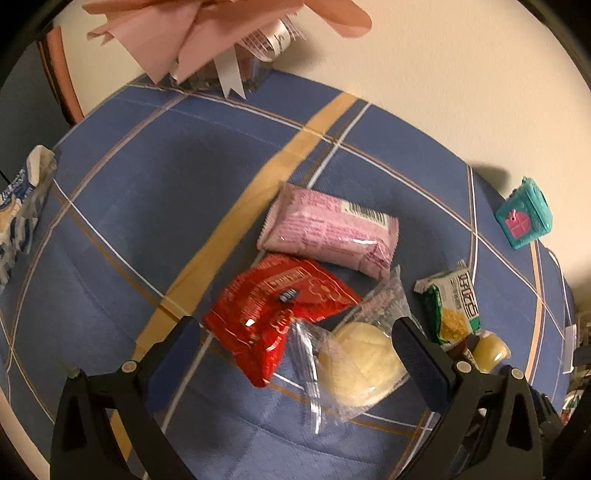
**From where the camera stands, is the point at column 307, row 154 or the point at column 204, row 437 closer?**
point at column 204, row 437

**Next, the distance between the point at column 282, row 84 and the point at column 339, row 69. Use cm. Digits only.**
9.4

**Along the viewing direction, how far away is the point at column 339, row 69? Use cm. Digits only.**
26.3

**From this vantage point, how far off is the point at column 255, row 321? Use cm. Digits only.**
11.5

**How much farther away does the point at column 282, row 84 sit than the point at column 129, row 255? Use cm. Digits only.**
12.4

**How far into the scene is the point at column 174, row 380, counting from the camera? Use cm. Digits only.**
7.1

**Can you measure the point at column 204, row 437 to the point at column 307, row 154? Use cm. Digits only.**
26.3

